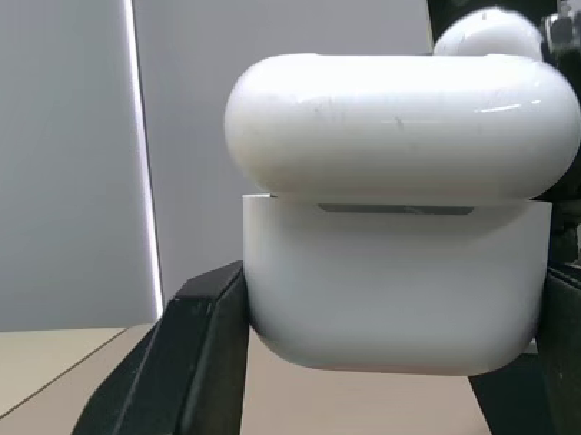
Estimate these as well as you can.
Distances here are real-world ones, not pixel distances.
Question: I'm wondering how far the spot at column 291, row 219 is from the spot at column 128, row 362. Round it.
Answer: 0.03 m

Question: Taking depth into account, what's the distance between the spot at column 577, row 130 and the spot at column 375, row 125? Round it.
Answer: 0.03 m

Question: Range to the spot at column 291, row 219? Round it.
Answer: 0.09 m

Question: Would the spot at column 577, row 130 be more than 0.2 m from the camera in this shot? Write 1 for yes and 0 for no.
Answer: 0

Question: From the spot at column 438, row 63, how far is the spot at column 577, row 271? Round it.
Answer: 0.04 m

